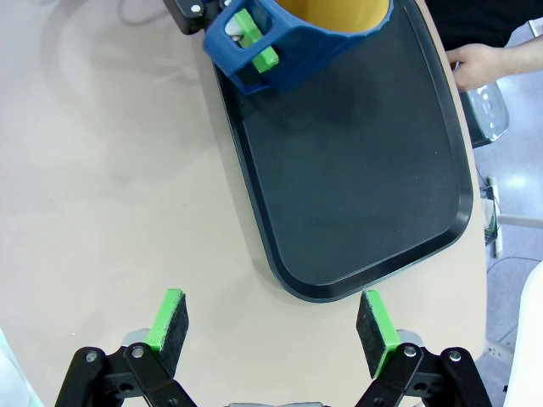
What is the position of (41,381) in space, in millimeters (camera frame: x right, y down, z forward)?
(-256, 189, 226)

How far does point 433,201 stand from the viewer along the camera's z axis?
31.9cm

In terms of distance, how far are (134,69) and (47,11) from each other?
144 mm

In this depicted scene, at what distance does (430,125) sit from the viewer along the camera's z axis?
1.027 ft

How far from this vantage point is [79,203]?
23.5 centimetres

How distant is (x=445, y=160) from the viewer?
1.054 ft

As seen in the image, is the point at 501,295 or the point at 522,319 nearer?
the point at 522,319

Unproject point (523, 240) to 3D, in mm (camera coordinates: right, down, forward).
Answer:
(1717, 205, 1582)

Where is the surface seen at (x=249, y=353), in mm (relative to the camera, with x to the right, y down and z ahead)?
(-24, 141, 280)

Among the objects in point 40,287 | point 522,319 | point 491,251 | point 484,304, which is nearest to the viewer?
point 40,287

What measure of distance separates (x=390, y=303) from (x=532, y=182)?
215.3cm

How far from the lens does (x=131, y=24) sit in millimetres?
232

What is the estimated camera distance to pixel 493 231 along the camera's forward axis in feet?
4.403

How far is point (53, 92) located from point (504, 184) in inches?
81.23

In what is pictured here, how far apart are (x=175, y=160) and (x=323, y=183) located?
137 mm

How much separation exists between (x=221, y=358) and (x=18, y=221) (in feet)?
0.793

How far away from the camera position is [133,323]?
25.2cm

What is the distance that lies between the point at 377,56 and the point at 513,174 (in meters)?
1.884

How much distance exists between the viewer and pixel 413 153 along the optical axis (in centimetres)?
30.9

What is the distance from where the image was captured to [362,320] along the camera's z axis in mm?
121

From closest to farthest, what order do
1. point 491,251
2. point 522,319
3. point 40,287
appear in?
1. point 40,287
2. point 522,319
3. point 491,251

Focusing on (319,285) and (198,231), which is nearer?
(198,231)

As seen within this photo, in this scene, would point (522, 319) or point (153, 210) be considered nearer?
point (153, 210)
